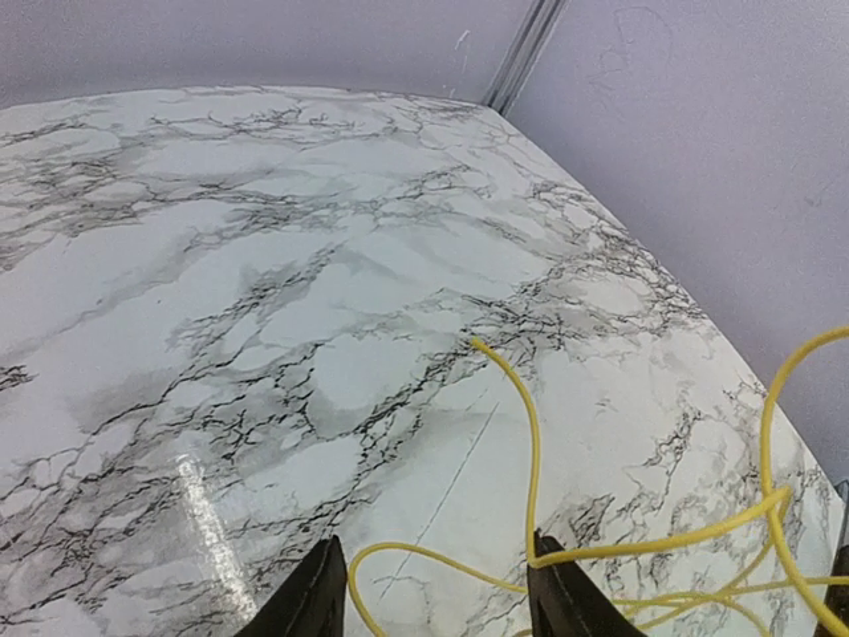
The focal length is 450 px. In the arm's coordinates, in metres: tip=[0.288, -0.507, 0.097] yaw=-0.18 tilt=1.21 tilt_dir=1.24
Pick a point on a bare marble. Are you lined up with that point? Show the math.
Bare marble: pixel (252, 278)
Spot straight below the gripper: (356, 602)
Offset right in the picture ≈ -0.076 m
Offset up in the picture ≈ 0.158 m
Picture right, in the arm's axes = (cos(yaw), sin(yaw)) = (cos(-0.18), sin(-0.18)) = (0.984, -0.179)
Picture up, in the arm's axes = (-sin(yaw), cos(yaw)) = (0.179, 0.984)
Move = offset right * picture right + offset up * picture up = -0.076 * (0.984, -0.179) + 0.158 * (0.179, 0.984) = (-0.047, 0.169) m
Goal = tip + move = (0.288, -0.507) + (-0.047, 0.169) = (0.241, -0.338) m
Length of the move = sqrt((-0.047)^2 + 0.169^2) = 0.175 m
Lined up (within 0.02 m)? 0.175 >= 0.02, so no
